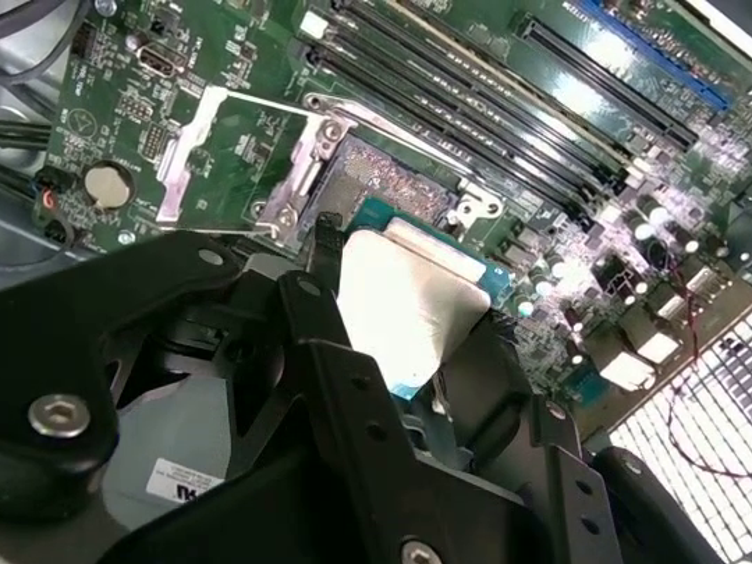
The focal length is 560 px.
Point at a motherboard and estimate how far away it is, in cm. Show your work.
Location: (580, 142)
Edges: (41, 200), (738, 200)
Apparent size = 738 - 41 = 697 px
Actual size ~ 31.5 cm
Depth = focal length * actual size / apparent size = 560 * 31.5 / 697 = 25.3 cm
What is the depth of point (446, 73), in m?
0.22
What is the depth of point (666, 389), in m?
0.27
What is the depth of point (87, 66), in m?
0.23
